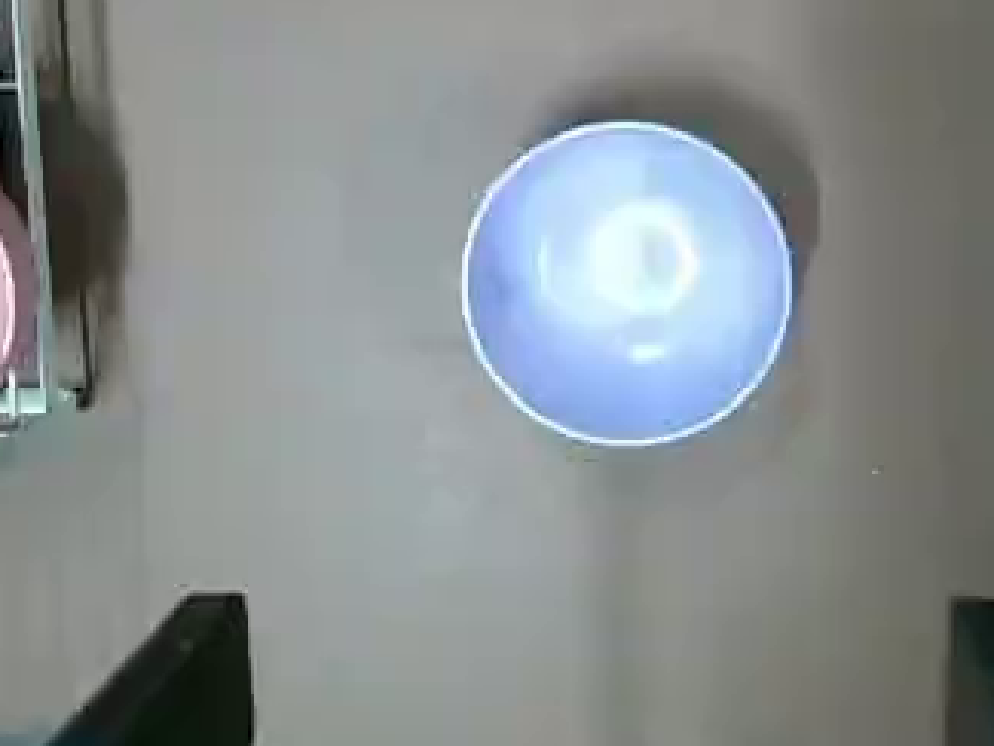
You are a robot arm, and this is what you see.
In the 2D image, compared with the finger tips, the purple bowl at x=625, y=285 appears higher.
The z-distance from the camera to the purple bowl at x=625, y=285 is 537 millimeters.
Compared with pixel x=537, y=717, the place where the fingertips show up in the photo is higher.
